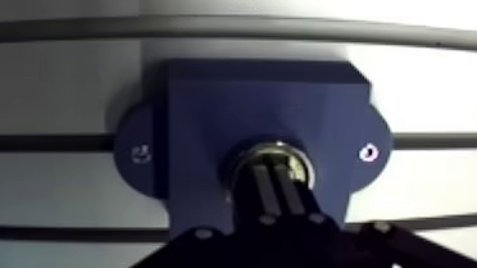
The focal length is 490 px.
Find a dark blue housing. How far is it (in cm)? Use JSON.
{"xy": [263, 110], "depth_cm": 17.6}
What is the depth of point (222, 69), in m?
0.179
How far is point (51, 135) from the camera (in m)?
0.211
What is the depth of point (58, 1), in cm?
17.8
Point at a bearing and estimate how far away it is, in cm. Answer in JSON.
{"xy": [304, 158], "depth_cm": 17.8}
